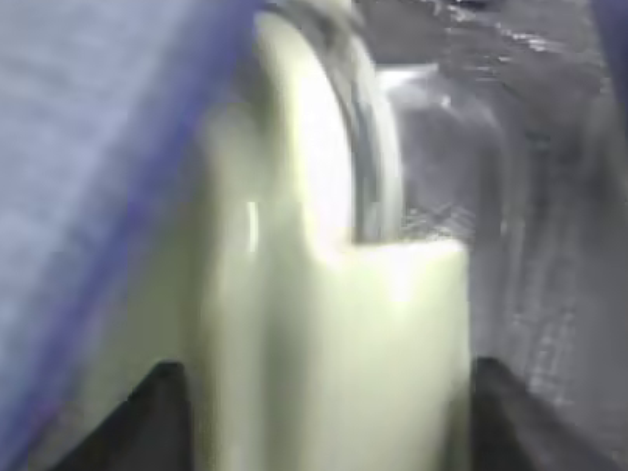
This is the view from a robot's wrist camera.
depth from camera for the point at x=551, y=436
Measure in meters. 0.091 m
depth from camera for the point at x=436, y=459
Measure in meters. 0.099 m
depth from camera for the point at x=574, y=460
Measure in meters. 0.086 m
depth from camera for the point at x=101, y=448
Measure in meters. 0.089 m
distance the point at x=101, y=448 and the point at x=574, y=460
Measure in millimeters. 54 mm
